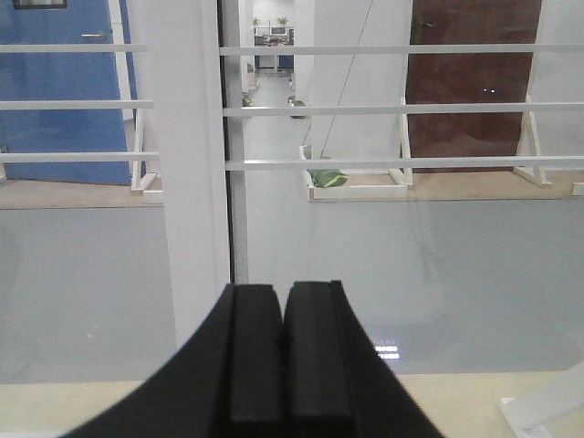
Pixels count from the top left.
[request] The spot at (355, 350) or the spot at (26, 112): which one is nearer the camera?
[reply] the spot at (355, 350)
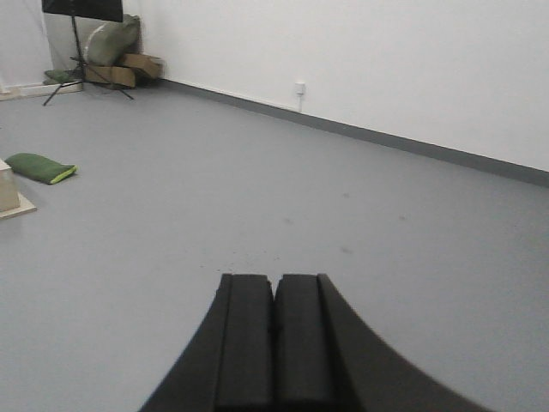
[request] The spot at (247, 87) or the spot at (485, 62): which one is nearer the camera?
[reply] the spot at (485, 62)
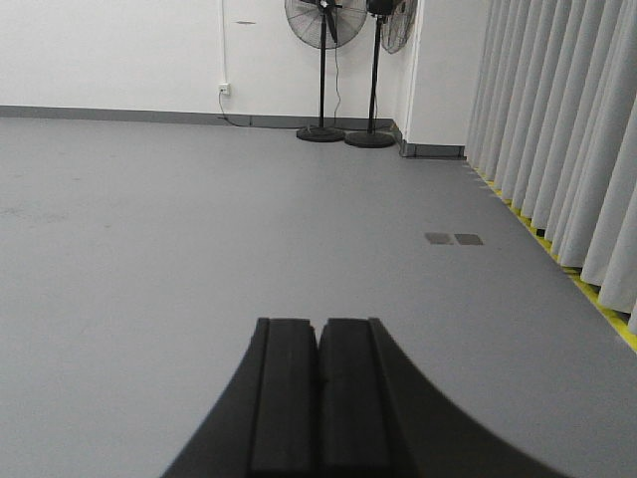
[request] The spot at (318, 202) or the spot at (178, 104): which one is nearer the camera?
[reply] the spot at (318, 202)
